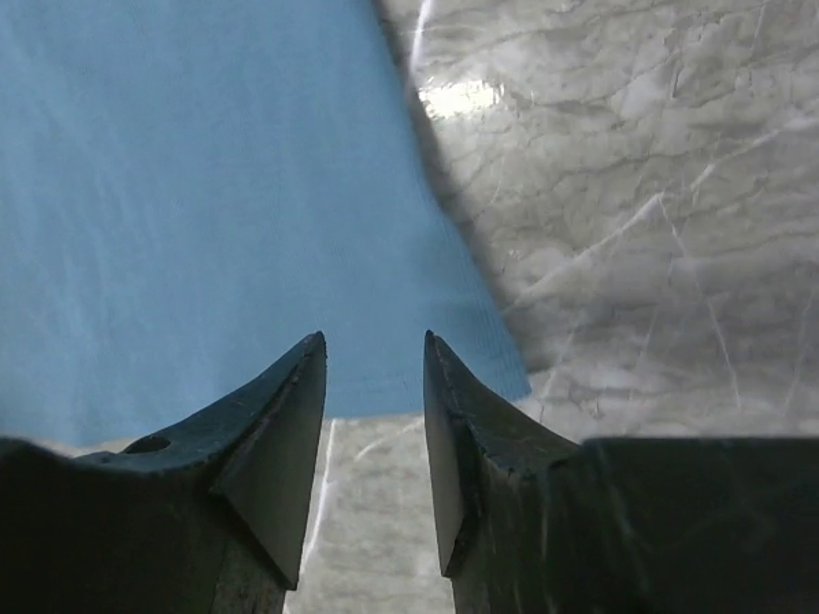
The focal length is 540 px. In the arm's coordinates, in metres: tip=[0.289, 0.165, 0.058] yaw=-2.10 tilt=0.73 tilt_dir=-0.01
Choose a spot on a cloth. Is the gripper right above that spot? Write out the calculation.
Cloth: at (184, 185)
Where the gripper would land: (433, 303)
Offset right in the image ≈ -0.109 m
Offset up in the image ≈ 0.038 m
Image right, in the arm's axes = (cos(yaw), sin(yaw)) = (cos(-2.10), sin(-2.10)) = (-0.505, -0.863)
Image up, in the arm's axes = (-sin(yaw), cos(yaw)) = (0.863, -0.505)
Move = offset right * image right + offset up * image up = -0.109 * (-0.505, -0.863) + 0.038 * (0.863, -0.505) = (0.088, 0.075) m
Target = tip + move = (0.289, 0.165) + (0.088, 0.075) = (0.377, 0.240) m
Distance to move = sqrt(0.088^2 + 0.075^2) = 0.116 m
Lined up (within 0.02 m)? 0.116 >= 0.02, so no
